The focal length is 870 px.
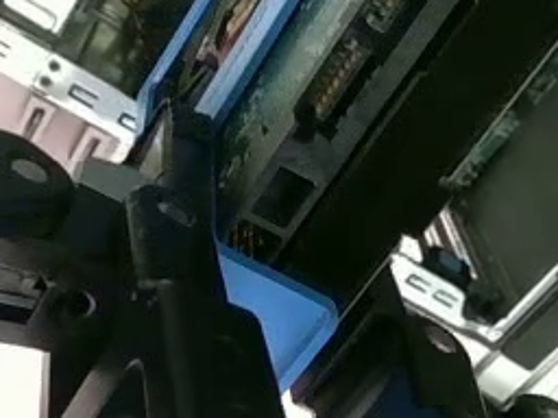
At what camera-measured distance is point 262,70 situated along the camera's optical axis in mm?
158

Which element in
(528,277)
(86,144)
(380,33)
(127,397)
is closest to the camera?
(127,397)

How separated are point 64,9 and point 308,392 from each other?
239 millimetres

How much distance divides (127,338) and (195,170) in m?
0.05

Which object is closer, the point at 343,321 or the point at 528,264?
the point at 343,321

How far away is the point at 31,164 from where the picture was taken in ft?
0.37

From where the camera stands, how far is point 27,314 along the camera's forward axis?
11.2 centimetres

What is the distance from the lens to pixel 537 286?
0.39m

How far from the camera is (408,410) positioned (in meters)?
0.12

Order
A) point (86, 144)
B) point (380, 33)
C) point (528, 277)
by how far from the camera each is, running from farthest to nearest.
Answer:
point (86, 144) → point (528, 277) → point (380, 33)

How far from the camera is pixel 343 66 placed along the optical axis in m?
0.13

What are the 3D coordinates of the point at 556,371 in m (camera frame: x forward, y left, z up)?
(0.638, -0.200, -0.118)

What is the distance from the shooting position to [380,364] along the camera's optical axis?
13.0 centimetres

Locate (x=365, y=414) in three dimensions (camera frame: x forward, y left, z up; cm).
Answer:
(12.7, -1.2, -3.0)

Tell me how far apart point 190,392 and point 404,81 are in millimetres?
64

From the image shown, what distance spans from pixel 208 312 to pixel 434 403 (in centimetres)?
3.6

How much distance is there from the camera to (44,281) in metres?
0.11

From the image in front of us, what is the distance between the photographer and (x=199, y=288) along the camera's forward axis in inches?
4.10

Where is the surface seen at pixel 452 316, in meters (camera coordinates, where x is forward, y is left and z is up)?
(0.389, -0.076, -0.048)

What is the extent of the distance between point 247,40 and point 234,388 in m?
0.10

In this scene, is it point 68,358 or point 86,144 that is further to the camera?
point 86,144

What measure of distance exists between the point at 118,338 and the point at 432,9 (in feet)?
0.21
